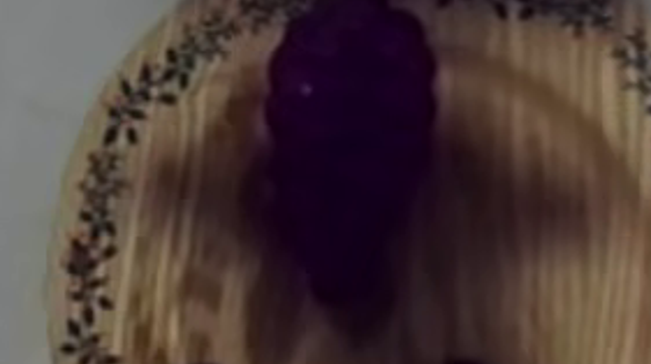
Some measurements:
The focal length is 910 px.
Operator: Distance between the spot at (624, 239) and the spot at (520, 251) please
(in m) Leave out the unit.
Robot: 0.042
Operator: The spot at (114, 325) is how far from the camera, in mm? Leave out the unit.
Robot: 387
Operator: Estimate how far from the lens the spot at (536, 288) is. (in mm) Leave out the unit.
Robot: 348
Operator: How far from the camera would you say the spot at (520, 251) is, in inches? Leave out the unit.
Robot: 13.8
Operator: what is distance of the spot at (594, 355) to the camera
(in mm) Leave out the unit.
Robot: 343
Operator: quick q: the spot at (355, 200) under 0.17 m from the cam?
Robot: No
